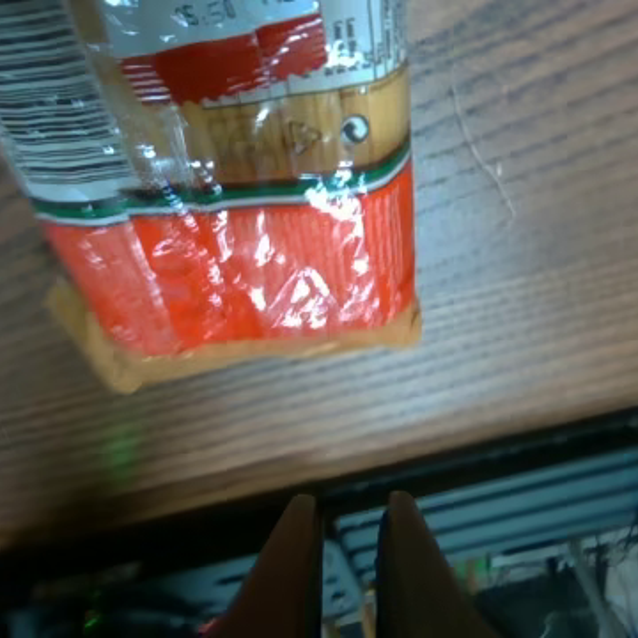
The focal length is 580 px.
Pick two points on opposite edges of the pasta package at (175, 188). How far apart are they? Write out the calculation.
Actual size ≈ 8.0 cm
Opposite edges: (27, 195), (411, 179)
Apparent size = sqrt((411 - 27)^2 + (195 - 179)^2) = 384 px
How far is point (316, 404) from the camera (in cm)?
20.7
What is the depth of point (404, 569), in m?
0.07
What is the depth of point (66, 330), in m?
0.17
